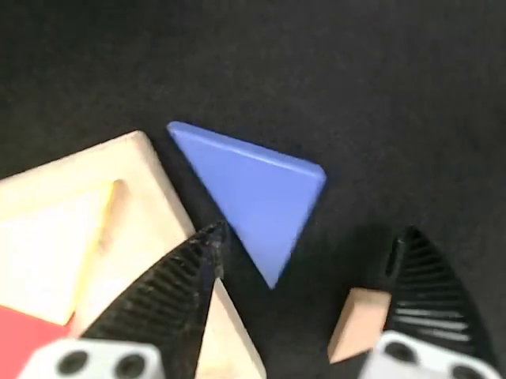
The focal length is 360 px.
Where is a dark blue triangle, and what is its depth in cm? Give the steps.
Pixel: (257, 190)
Edges: (218, 207), (295, 157)
Apparent span = √((295 − 218)² + (207 − 157)²) = 92 px
Physical span ≈ 3.1 cm
Depth = focal length × physical span / apparent span = 360 × 3.1 / 92 = 12.1 cm
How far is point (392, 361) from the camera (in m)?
0.07
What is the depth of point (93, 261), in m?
0.13
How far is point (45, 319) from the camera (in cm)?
13.9
